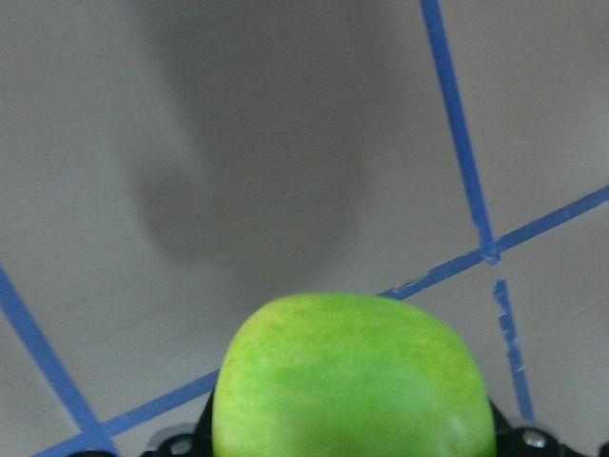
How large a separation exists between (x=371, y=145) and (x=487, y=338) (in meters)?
0.156

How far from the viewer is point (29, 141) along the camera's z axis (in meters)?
0.210

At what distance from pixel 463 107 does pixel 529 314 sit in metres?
0.149

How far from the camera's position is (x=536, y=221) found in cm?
28.0

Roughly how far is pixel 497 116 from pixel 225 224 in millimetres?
165

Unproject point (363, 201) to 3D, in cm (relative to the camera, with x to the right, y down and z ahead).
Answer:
(2.9, -1.5, 25.3)

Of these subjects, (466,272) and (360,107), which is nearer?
(360,107)

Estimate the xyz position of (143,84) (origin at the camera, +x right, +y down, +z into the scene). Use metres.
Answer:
(-0.081, -0.069, 0.213)

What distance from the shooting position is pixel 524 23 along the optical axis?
24.3 centimetres

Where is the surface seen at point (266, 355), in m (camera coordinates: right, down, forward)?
(-0.015, 0.041, 0.143)

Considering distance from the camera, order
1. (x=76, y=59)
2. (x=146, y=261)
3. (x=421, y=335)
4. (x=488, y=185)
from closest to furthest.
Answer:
(x=421, y=335), (x=76, y=59), (x=146, y=261), (x=488, y=185)

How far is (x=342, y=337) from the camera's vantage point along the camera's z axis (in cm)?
14.3

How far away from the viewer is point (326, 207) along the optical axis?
249 millimetres

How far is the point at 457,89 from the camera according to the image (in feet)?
0.813

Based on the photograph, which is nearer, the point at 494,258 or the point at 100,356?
the point at 100,356

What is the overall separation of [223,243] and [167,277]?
0.035 metres

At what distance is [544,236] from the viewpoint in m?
0.284

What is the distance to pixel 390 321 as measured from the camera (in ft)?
0.491

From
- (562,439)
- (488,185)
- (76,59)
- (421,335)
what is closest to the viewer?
(421,335)

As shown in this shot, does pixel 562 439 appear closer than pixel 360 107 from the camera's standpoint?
No

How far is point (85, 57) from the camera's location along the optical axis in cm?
20.5

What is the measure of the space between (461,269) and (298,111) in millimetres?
141

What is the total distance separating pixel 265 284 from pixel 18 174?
0.135 m
